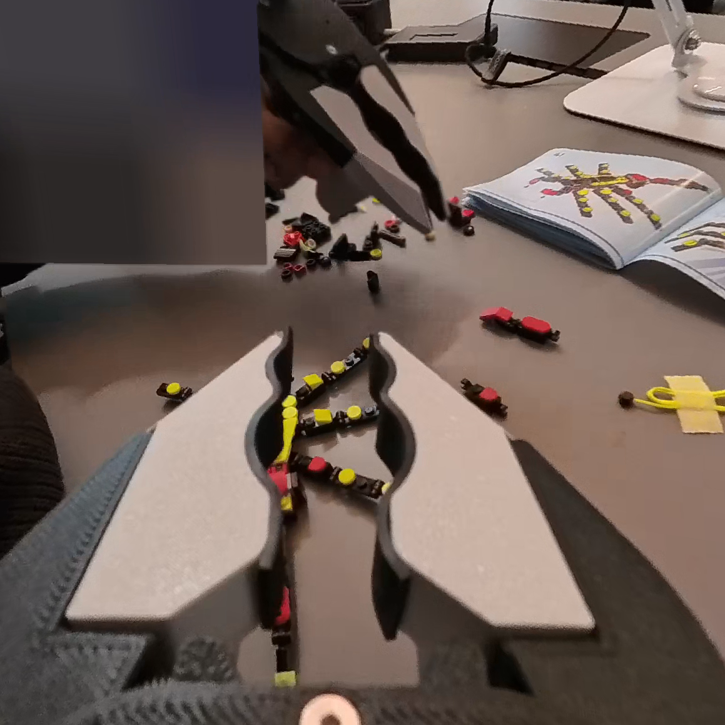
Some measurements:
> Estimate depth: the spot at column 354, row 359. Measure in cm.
About 29.2 centimeters.
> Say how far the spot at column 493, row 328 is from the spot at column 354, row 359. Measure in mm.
The distance is about 85 millimeters.
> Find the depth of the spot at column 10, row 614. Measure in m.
Looks like 0.060 meters.
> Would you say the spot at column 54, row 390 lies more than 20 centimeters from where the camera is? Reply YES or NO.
YES
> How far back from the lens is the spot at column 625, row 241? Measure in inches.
It's about 12.7 inches away.
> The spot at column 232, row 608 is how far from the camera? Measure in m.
Its depth is about 0.066 meters.
